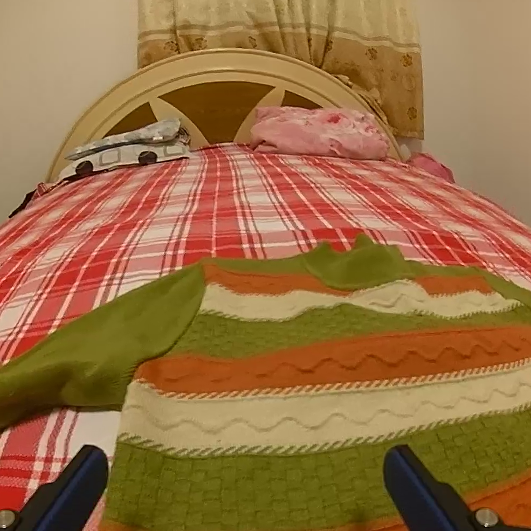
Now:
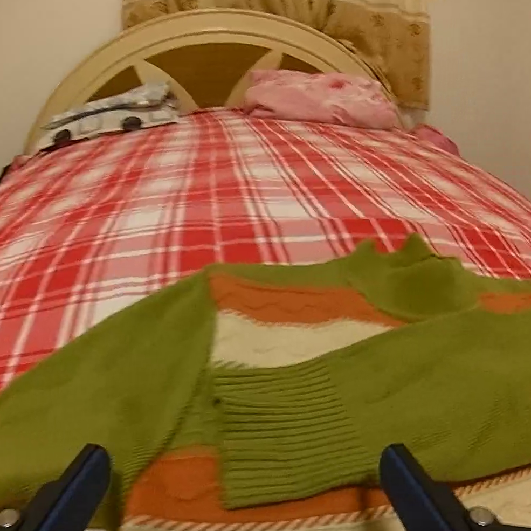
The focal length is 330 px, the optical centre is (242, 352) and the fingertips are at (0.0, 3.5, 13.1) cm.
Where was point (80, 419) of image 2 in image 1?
[107, 345]
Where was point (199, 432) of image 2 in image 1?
[188, 346]
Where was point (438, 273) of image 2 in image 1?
[377, 256]
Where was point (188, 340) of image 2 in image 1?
[185, 304]
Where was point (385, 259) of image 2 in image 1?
[339, 254]
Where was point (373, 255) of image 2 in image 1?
[328, 251]
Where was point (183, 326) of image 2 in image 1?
[182, 295]
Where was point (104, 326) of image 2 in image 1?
[125, 297]
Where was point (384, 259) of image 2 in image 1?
[338, 254]
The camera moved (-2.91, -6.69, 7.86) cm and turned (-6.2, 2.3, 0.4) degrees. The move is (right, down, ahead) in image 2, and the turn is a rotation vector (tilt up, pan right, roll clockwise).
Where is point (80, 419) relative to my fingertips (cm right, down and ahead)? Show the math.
Same point in image 1: (107, 345)
Lens distortion: too large to triangulate
Estimated depth ≈ 15.9 cm
Right of the camera ≈ -8.7 cm
Down from the camera ≈ 3.6 cm
Offset = (right, down, depth) − fingertips = (-8.7, 3.6, 15.9) − (0.0, 3.5, 13.1) = (-8.7, 0.1, 2.8) cm
Would closing now pinch that exact spot? no
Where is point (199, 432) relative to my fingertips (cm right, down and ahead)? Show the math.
Same point in image 1: (188, 346)
Lens distortion: small
Corrected for the turn = (188, 346) rotated by (6.2, -2.3, -0.4) degrees = (174, 310)
Shift in y = 310 − 432 = -122 px
Pixels from centre = 310 − 352 = -42 px
Depth = (focal length × move down − pixels from centre × move ahead) / shift = (330 × (-6.69) − (-42) × 7.86) / (-122) = (-2207.7 − (-330.12)) / (-122) = -1877.58 / (-122) = 15.4 cm
Right of the camera = (x − centre x) × depth / focal length = (199 − 242) × 15.4 / 330 = -2.0 cm
Down from the camera = (y − centre y) × depth / focal length = (432 − 352) × 15.4 / 330 = 3.7 cm
Offset = (right, down, depth) − fingertips = (-2.0, 3.7, 15.4) − (0.0, 3.5, 13.1) = (-2.0, 0.2, 2.3) cm
Would closing now pinch that exact spot? no
